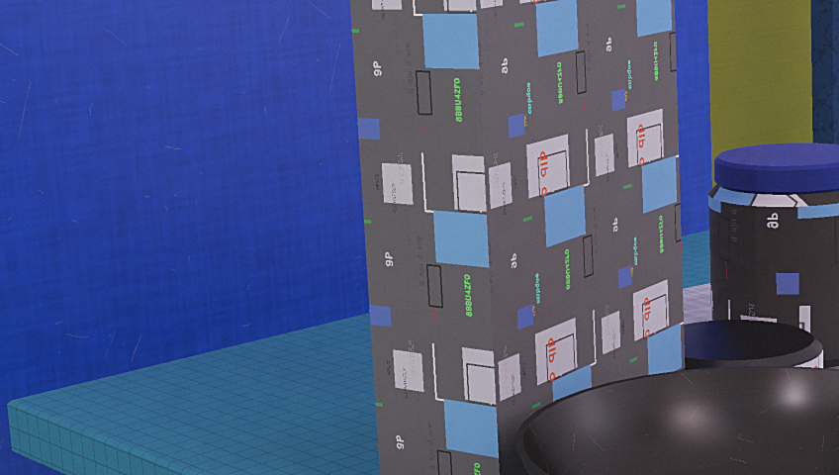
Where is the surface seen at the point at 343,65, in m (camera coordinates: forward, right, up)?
(1.149, -0.047, 0.108)

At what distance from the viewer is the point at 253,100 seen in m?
1.108

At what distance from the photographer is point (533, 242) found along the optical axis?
29.18 inches

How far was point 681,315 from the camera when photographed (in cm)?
84.4

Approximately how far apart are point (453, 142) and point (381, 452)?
0.141 m

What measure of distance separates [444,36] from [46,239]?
1.302ft

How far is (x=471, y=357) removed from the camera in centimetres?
73.1

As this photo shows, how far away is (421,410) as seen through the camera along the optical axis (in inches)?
29.61

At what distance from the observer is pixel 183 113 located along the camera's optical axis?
1078 mm

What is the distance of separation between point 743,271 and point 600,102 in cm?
20.9

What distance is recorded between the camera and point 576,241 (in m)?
0.767

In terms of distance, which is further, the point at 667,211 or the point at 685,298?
the point at 685,298

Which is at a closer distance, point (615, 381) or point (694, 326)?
point (615, 381)

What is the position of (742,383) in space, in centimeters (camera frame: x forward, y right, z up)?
(77.6, 13.7, -6.2)

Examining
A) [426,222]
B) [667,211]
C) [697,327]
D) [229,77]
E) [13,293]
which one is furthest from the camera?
[229,77]

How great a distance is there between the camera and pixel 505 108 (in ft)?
2.355

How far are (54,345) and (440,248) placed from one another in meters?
0.383
